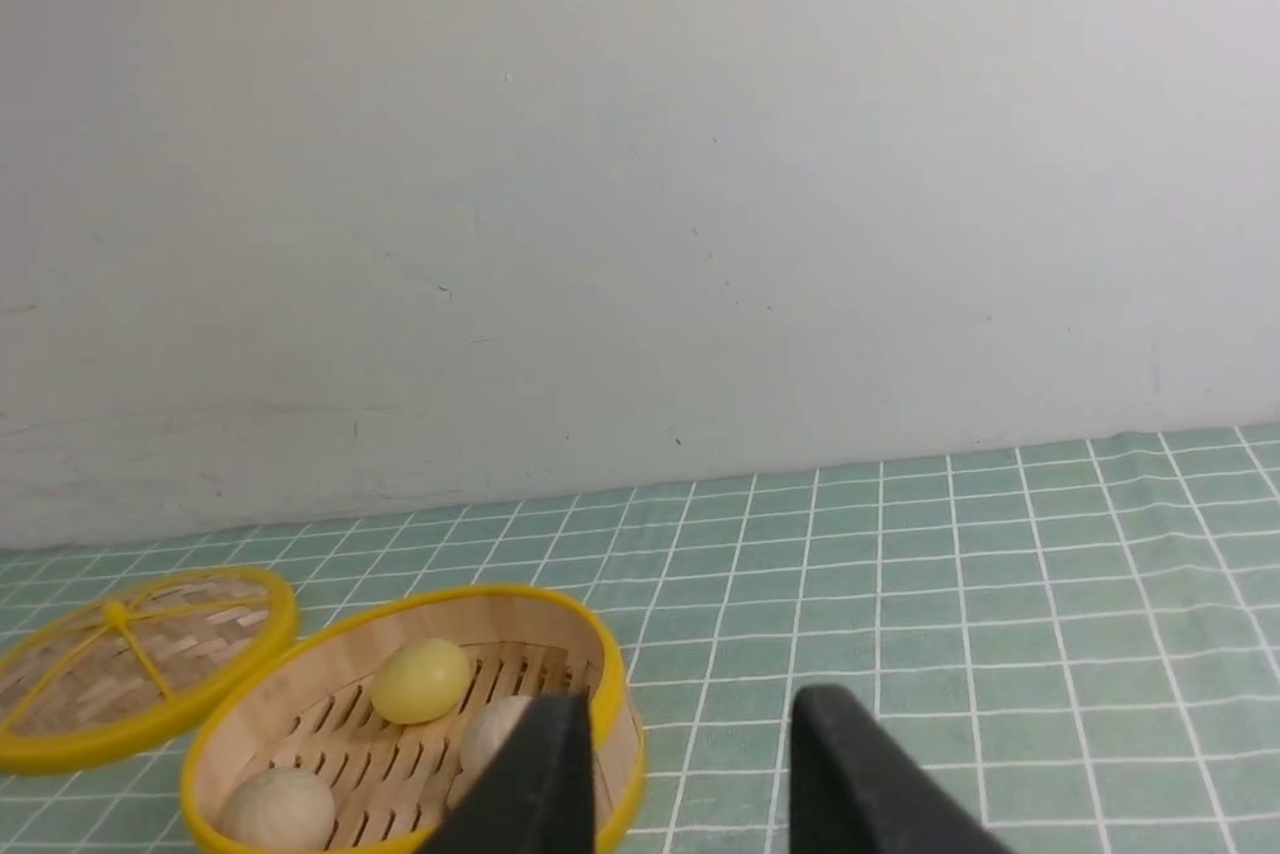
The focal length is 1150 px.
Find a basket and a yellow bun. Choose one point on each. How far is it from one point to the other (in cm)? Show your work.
Basket: at (297, 721), depth ≈ 65.7 cm
Yellow bun: at (421, 680), depth ≈ 61.2 cm
Gap in the image plane ≈ 8.5 cm
Depth gap = 65.7 − 61.2 = 4.5 cm
Straight-line distance = √(gap in the image plane² + depth gap²) = √(8.5² + 4.5²) = 9.6 cm
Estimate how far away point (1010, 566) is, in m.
0.708
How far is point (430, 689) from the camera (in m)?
0.612
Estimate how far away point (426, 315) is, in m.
0.902
